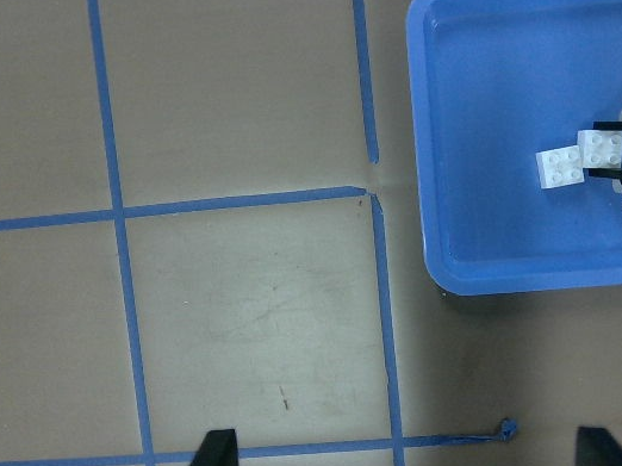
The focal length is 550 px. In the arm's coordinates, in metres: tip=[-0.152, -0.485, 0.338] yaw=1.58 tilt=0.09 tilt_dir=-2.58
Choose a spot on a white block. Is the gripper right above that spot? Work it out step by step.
White block: pixel (560, 168)
Spot straight below the gripper: (400, 283)
Offset right in the image: about 0.138 m
Offset up in the image: about 0.100 m
Image right, in the arm's axes = (cos(yaw), sin(yaw)) = (cos(1.58), sin(1.58)) = (-0.009, 1.000)
Image up, in the arm's axes = (-sin(yaw), cos(yaw)) = (-1.000, -0.009)
Move = offset right * image right + offset up * image up = 0.138 * (-0.009, 1.000) + 0.100 * (-1.000, -0.009) = (-0.101, 0.137) m
Target = tip + move = (-0.152, -0.485) + (-0.101, 0.137) = (-0.253, -0.348) m
Distance to move = sqrt((-0.101)^2 + 0.137^2) = 0.170 m
Lined up (within 0.02 m)? 0.170 >= 0.02, so no
